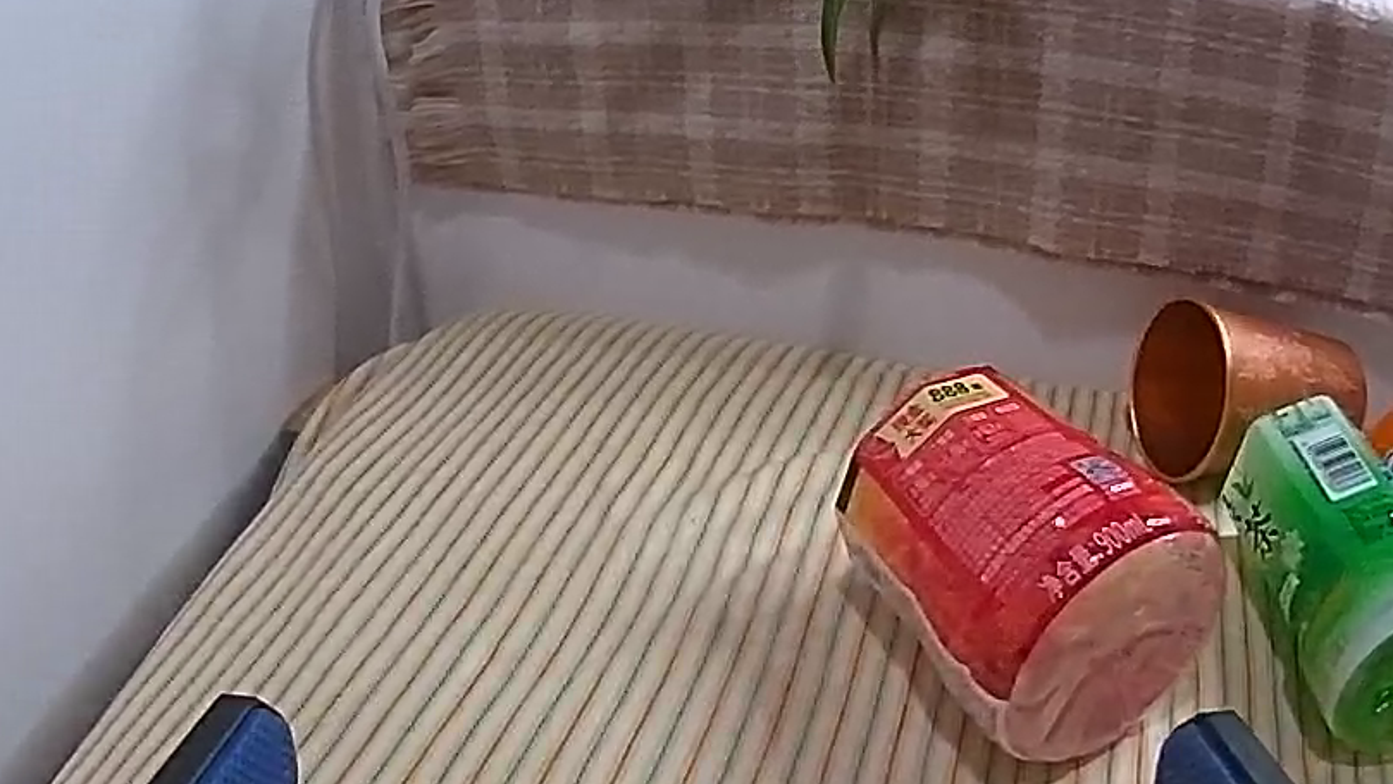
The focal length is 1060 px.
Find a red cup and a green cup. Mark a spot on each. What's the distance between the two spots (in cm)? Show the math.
Red cup: at (1028, 578), depth: about 25.7 cm
Green cup: at (1357, 578), depth: about 27.4 cm
Difference in the image plane: about 11.4 cm
Depth difference = 27.4 - 25.7 = 1.7 cm
Total distance = sqrt(difference in the image plane^2 + depth difference^2) = sqrt(11.4^2 + 1.7^2) = 11.5 cm
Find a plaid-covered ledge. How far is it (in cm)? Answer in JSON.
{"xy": [1054, 102], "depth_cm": 40.2}
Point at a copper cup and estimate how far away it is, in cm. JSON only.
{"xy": [1221, 376], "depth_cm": 39.5}
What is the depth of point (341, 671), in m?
0.319
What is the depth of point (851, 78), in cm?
42.0
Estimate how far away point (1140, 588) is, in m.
0.259
